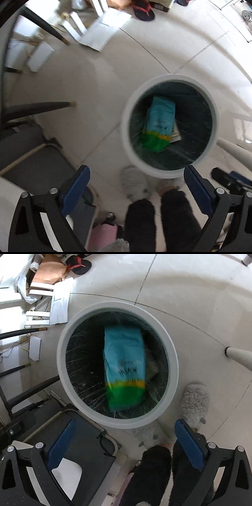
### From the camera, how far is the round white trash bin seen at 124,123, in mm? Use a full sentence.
The scene depth at the round white trash bin seen at 124,123 is 250 mm.

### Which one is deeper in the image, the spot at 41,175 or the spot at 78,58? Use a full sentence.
Looking at the spot at 78,58 and the spot at 41,175, the one further back is the spot at 78,58.

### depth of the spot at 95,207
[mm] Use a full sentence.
The estimated depth of the spot at 95,207 from the camera is 472 mm.

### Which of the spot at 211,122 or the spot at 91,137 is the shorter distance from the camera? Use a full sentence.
For the spot at 211,122 versus the spot at 91,137, closer to the camera is the spot at 211,122.

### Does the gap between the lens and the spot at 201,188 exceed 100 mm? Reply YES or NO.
NO

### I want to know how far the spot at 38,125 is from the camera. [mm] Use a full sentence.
Seen from the camera, the spot at 38,125 lies at a depth of 453 mm.

